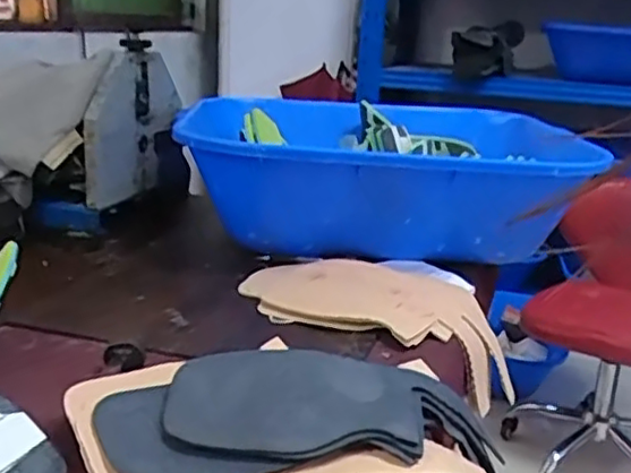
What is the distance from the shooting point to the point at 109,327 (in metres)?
0.766

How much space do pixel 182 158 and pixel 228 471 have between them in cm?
71.6

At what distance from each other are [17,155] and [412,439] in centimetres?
62.9

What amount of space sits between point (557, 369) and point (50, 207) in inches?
56.55

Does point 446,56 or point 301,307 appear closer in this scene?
point 301,307

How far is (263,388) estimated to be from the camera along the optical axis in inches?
22.70

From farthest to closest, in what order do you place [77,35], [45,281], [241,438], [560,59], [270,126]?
[560,59] → [77,35] → [270,126] → [45,281] → [241,438]

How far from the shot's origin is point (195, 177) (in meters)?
1.223

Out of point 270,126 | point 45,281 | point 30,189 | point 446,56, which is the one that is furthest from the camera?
point 446,56

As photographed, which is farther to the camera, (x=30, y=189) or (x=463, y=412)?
(x=30, y=189)

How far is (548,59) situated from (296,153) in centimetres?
172.9

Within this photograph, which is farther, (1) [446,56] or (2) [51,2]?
(1) [446,56]

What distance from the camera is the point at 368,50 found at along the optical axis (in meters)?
2.259

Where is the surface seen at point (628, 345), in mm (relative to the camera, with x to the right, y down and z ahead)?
(655, 229, 1498)

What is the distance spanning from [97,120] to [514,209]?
1.802 ft

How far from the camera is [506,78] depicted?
7.078 ft

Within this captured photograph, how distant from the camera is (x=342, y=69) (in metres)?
2.486

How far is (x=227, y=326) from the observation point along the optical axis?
78.5 centimetres

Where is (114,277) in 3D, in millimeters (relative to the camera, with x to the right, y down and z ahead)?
(-243, 50, 890)

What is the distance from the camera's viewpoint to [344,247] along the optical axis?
0.967 meters

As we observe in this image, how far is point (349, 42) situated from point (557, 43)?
30.86 inches

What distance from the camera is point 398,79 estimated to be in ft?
7.543

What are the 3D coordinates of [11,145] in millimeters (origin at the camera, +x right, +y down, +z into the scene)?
(-379, -114, 922)
